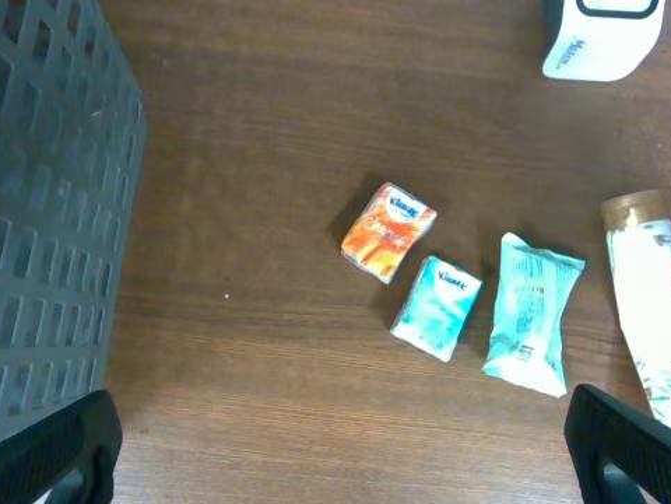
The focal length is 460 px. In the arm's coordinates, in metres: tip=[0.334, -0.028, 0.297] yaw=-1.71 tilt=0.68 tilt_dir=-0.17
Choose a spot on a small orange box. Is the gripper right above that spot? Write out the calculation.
Small orange box: pixel (393, 223)
Going straight down, the gripper lands at: (335, 370)
Gap right in the image ≈ 0.047 m
Gap up in the image ≈ 0.126 m
Image right, in the arm's axes = (cos(yaw), sin(yaw)) = (cos(-1.71), sin(-1.71)) = (-0.139, -0.990)
Image up, in the arm's axes = (-sin(yaw), cos(yaw)) = (0.990, -0.139)
Move = gap right · image right + gap up · image up = 0.047 · (-0.139, -0.990) + 0.126 · (0.990, -0.139) = (0.118, -0.064) m
New position = tip + move = (0.334, -0.028) + (0.118, -0.064) = (0.452, -0.092) m
Distance to move = √(0.118² + (-0.064)²) = 0.134 m
Lined up (within 0.02 m)? 0.134 ≥ 0.02, so no
